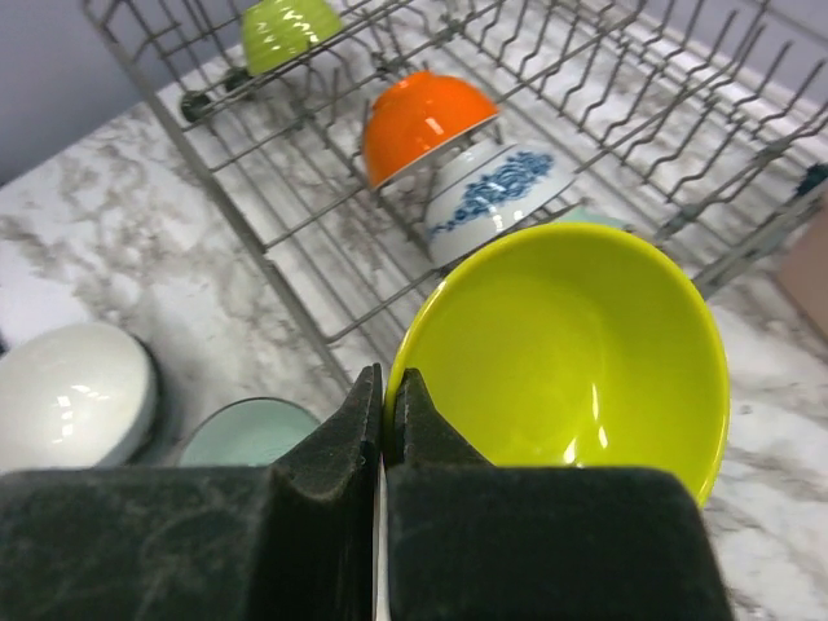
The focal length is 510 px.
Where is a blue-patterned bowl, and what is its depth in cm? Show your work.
Location: (493, 184)
Edge pixels: (426, 226), (552, 151)
Apparent span = sqrt((552 - 426)^2 + (226 - 151)^2) = 147 px
Real span ≈ 9.8 cm
Distance from the camera = focal length * real span / apparent span = 510 * 9.8 / 147 = 34.0 cm
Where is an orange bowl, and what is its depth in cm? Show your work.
Location: (427, 110)
Edge pixels: (363, 152), (470, 84)
Apparent span = sqrt((470 - 363)^2 + (152 - 84)^2) = 127 px
Real span ≈ 9.3 cm
Distance from the camera = focal length * real span / apparent span = 510 * 9.3 / 127 = 37.3 cm
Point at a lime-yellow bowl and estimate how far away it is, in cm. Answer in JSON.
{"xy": [564, 348], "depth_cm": 18.2}
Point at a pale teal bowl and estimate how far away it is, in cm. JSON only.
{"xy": [251, 432], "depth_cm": 33.4}
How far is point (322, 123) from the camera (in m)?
0.533
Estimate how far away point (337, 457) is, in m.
0.083
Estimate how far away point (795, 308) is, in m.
0.404
